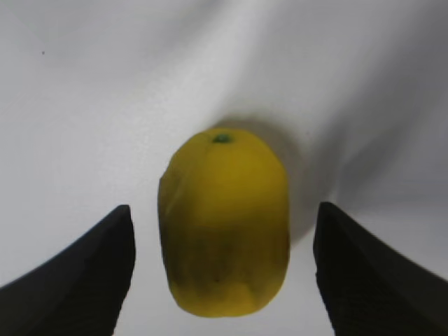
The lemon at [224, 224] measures 0.042 m across.
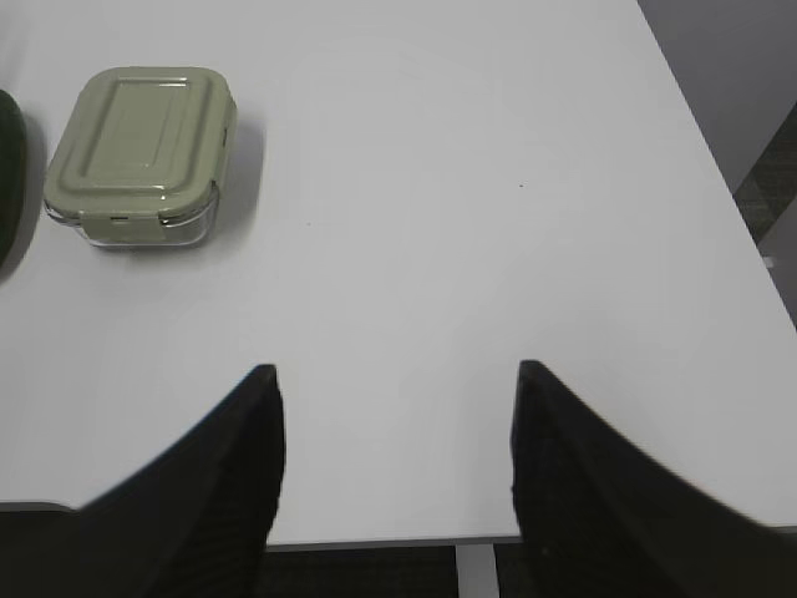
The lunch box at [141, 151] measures 0.101 m across.
